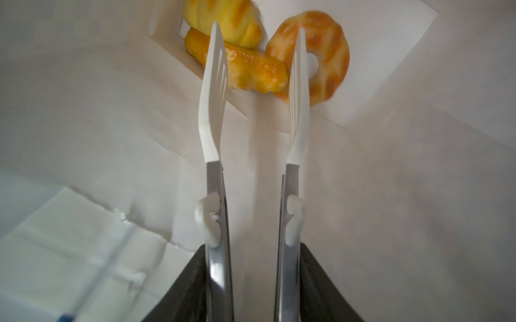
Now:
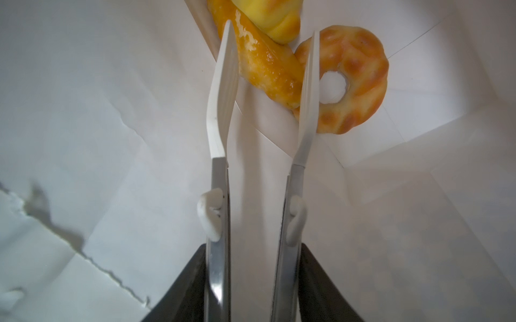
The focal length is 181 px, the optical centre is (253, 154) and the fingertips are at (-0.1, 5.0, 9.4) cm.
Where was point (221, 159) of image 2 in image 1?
[216, 162]
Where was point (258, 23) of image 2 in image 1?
[230, 39]
